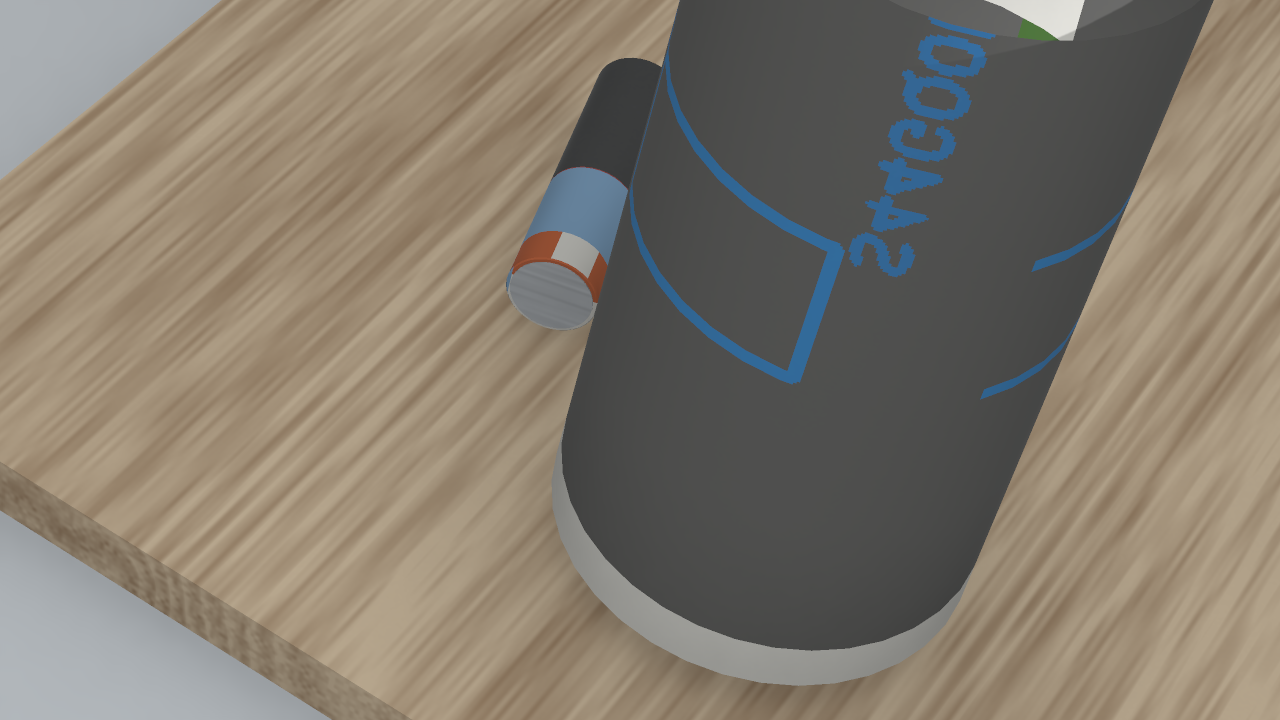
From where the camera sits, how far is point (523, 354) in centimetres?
49.7

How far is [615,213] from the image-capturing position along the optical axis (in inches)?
19.83

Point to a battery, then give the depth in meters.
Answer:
(584,202), 0.501 meters

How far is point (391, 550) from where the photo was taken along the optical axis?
467 mm

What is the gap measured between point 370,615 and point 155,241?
75 mm

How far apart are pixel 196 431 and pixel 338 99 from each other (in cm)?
7.5

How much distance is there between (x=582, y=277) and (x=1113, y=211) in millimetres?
108

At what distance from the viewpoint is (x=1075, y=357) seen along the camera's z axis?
20.49 inches

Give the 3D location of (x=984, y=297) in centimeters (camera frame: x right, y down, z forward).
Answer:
(4.2, -0.8, 40.3)

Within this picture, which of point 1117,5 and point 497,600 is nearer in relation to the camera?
point 1117,5

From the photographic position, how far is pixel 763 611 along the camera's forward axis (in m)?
0.445

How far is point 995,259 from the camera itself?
15.69 inches

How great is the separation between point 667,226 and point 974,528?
65 millimetres

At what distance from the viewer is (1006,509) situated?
1.625 ft

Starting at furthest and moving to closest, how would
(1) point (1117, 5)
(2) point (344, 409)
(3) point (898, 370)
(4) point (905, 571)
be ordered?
(2) point (344, 409) > (4) point (905, 571) > (3) point (898, 370) > (1) point (1117, 5)

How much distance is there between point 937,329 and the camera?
406 millimetres

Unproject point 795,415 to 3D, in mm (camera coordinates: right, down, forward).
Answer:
(19, 7, 418)
